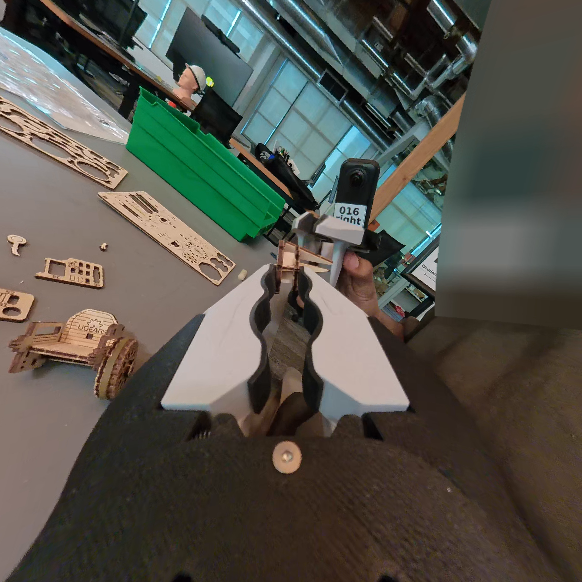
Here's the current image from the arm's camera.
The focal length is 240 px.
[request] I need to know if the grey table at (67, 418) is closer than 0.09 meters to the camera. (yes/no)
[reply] No
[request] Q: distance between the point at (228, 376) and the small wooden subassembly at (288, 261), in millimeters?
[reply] 83 millimeters
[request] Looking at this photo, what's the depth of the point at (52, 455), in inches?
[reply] 4.5 inches
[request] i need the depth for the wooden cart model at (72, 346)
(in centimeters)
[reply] 13.6 centimeters
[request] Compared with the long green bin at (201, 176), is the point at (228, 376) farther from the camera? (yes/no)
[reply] No
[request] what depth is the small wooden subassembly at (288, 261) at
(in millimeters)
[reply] 141 millimeters
